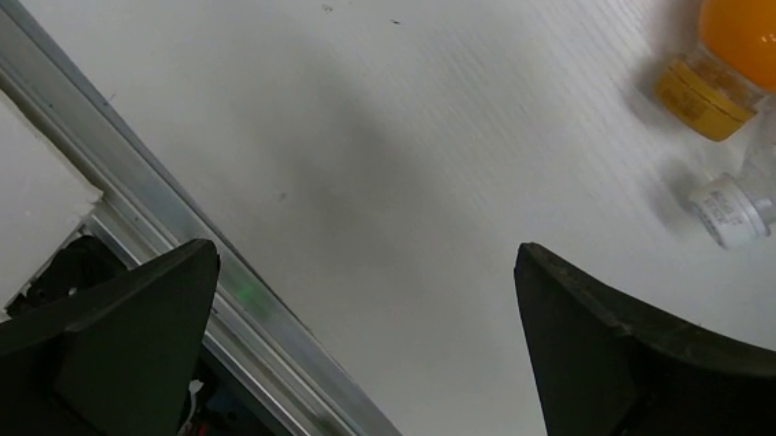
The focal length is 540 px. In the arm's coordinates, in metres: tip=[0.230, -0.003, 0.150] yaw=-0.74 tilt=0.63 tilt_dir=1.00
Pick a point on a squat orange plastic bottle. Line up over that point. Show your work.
Squat orange plastic bottle: at (767, 10)
Going straight down, the gripper lands at: (407, 153)
Error right in the image ≈ 0.135 m
Error up in the image ≈ 0.068 m
Image right, in the arm's axes = (cos(yaw), sin(yaw)) = (cos(-0.74), sin(-0.74)) = (0.738, -0.674)
Image up, in the arm's axes = (-sin(yaw), cos(yaw)) = (0.674, 0.738)
Move = error right × image right + error up × image up = 0.135 × (0.738, -0.674) + 0.068 × (0.674, 0.738) = (0.145, -0.041) m
Goal = tip + move = (0.230, -0.003) + (0.145, -0.041) = (0.375, -0.044) m
Length of the move = √(0.145² + (-0.041)²) = 0.151 m
Already lined up (within 0.02 m)? 0.151 ≥ 0.02, so no
